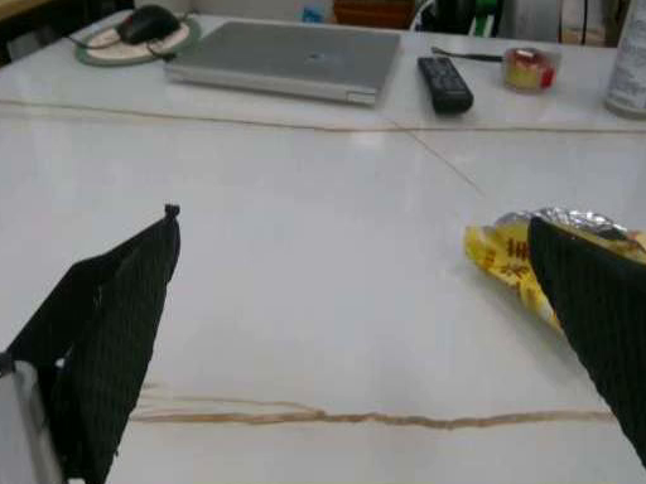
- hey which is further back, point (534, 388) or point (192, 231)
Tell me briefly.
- My answer is point (192, 231).
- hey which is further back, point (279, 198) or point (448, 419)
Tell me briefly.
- My answer is point (279, 198).
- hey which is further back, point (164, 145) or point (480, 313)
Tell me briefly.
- My answer is point (164, 145).
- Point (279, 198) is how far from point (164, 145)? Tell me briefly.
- Best guess: 16.2 cm.
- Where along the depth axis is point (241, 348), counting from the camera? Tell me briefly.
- 27.0 cm from the camera.
